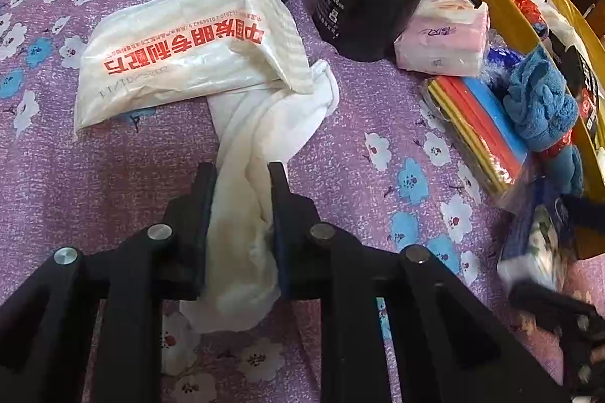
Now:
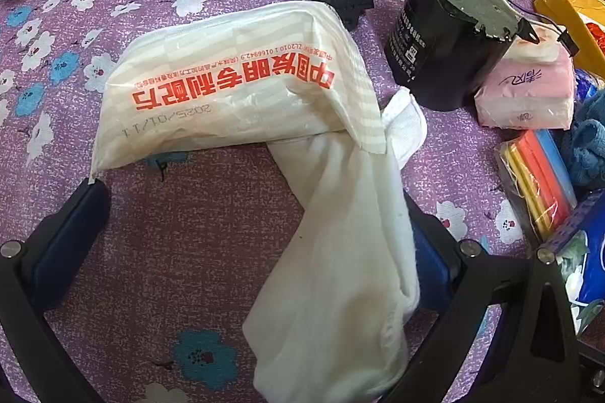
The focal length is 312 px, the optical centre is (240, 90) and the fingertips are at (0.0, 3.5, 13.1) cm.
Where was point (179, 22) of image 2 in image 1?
[137, 3]
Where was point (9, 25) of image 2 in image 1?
out of view
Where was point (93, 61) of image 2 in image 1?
[67, 43]
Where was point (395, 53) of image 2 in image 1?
[321, 17]
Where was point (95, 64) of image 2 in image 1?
[68, 45]
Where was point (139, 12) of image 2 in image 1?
out of view
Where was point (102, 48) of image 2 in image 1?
[73, 32]
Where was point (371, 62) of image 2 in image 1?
[301, 25]
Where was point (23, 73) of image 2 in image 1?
[0, 62]
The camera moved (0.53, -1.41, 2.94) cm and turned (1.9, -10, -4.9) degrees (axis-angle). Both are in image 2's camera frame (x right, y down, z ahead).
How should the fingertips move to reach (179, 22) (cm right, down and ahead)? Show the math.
Match in image 1: (137, 3)
Lens distortion: too large to triangulate
Depth ≈ 16.4 cm
Right of the camera ≈ -3.3 cm
Down from the camera ≈ -3.7 cm
Offset = (right, down, depth) - fingertips = (-3.3, -3.7, 16.4) - (0.0, 3.5, 13.1) = (-3.3, -7.2, 3.3) cm
Is that point where the fingertips would close? no
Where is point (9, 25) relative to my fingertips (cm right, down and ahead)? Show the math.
Match in image 1: out of view, so can't triangulate
Depth ≈ 17.3 cm
Right of the camera ≈ -16.4 cm
Down from the camera ≈ -4.6 cm
Offset = (right, down, depth) - fingertips = (-16.4, -4.6, 17.3) - (0.0, 3.5, 13.1) = (-16.4, -8.1, 4.2) cm
Is that point where the fingertips would close? no
